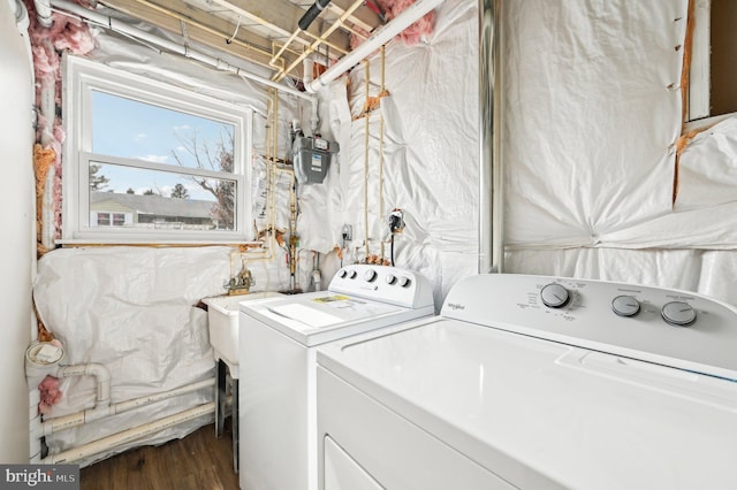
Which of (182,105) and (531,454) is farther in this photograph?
(182,105)

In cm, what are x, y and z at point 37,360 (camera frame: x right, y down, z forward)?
(-148, 52, 132)

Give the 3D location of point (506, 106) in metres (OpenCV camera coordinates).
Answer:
(0.58, -0.59, 1.24)

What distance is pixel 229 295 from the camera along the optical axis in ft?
6.35

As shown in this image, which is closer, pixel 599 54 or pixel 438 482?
pixel 438 482

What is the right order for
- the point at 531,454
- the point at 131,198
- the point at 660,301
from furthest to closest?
the point at 131,198
the point at 660,301
the point at 531,454

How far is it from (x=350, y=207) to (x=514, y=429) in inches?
66.2

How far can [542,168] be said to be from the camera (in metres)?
1.15

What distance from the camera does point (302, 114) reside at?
2291 millimetres

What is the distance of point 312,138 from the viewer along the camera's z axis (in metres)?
2.06

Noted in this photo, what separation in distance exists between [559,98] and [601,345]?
880 mm

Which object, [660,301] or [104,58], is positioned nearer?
[660,301]

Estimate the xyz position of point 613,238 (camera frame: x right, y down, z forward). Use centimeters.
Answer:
(82, -2, 98)

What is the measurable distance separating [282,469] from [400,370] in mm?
743

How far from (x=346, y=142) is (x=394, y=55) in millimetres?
605

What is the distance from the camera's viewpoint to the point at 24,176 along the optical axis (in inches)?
49.1

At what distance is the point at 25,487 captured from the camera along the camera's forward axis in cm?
106

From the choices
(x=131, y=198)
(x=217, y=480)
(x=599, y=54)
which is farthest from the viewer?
(x=131, y=198)

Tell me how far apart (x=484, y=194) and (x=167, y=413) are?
2.11 meters

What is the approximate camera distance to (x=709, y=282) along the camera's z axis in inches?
32.3

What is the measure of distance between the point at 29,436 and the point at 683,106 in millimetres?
2840

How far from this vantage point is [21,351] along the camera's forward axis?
4.09ft

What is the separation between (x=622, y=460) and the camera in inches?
15.9
